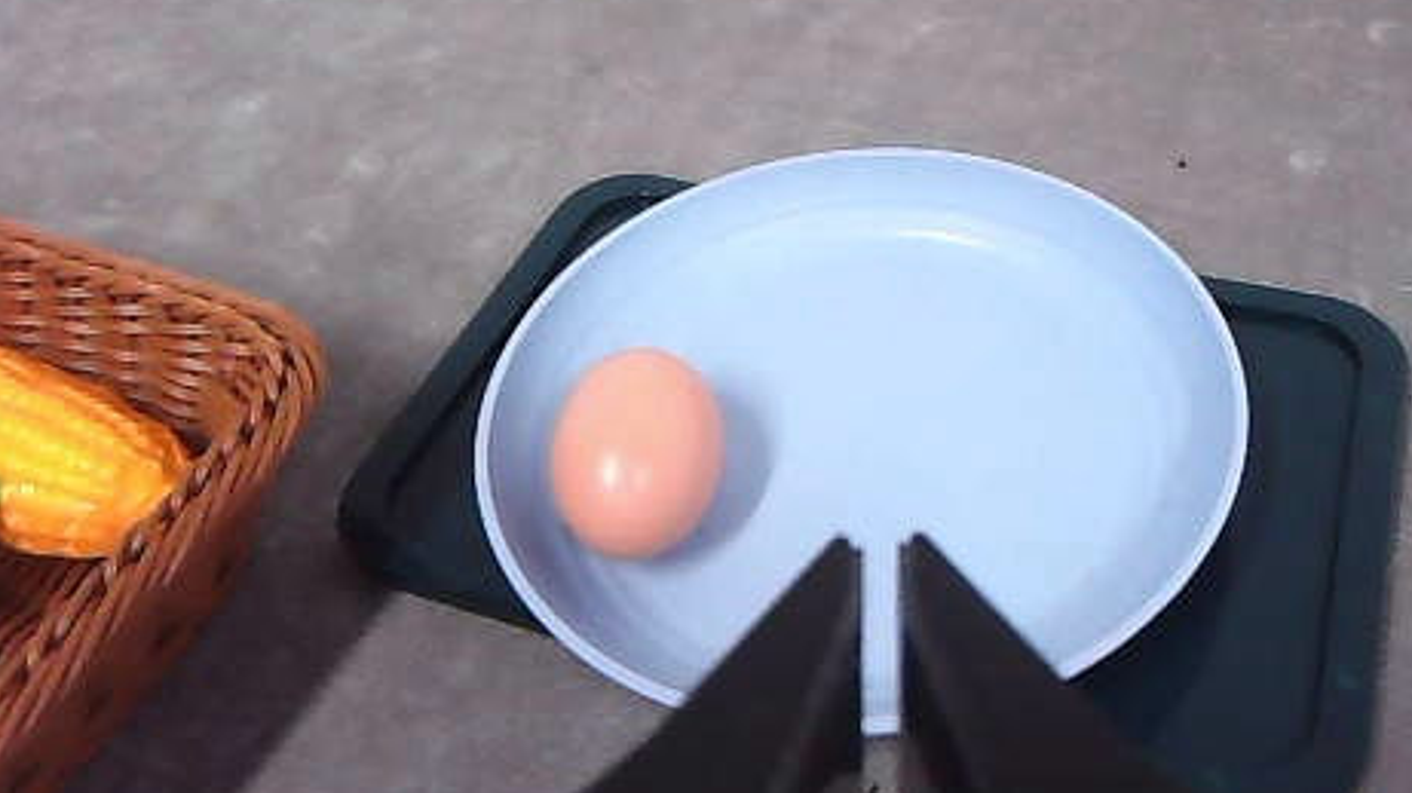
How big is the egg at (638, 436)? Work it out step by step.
True span ≈ 5.2 cm
Edge pixels: (638, 350), (638, 555)
Span in the image = 555 - 350 = 205 px
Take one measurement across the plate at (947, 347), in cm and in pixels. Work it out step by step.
True span ≈ 19.4 cm
Edge pixels: (495, 552), (1222, 323)
Span in the image = √((1222 - 495)² + (552 - 323)²) = 762 px
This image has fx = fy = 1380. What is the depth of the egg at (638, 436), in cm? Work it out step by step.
Distance from the camera = focal length · true span / span in the image = 1380 · 5.2 / 205 = 35.0 cm
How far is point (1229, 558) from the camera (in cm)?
34.8
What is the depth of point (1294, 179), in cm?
45.8
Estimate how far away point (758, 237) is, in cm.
42.4
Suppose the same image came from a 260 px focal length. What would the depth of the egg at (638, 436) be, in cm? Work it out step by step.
Distance from the camera = focal length · true span / span in the image = 260 · 5.2 / 205 = 6.6 cm
